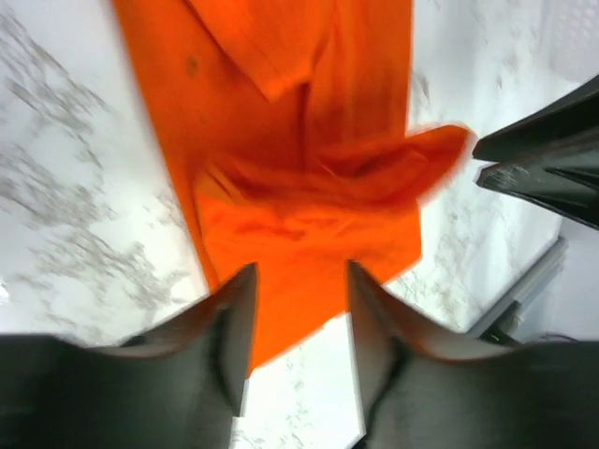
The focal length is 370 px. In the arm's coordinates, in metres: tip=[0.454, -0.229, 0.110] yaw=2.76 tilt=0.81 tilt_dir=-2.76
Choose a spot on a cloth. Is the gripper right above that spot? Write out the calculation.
Cloth: pixel (265, 164)
Where the gripper would land: (214, 218)
Gap right in the image: about 0.038 m
Gap up in the image: about 0.026 m
Image right, in the arm's axes = (cos(yaw), sin(yaw)) = (cos(2.76), sin(2.76)) = (-0.928, 0.372)
Image up, in the arm's axes = (-sin(yaw), cos(yaw)) = (-0.372, -0.928)
Move = gap right * image right + gap up * image up = 0.038 * (-0.928, 0.372) + 0.026 * (-0.372, -0.928) = (-0.045, -0.010) m
Target = tip + move = (0.454, -0.229) + (-0.045, -0.010) = (0.409, -0.239) m
Length of the move = sqrt((-0.045)^2 + (-0.010)^2) = 0.046 m
Lined up (within 0.02 m)? 0.046 >= 0.02, so no
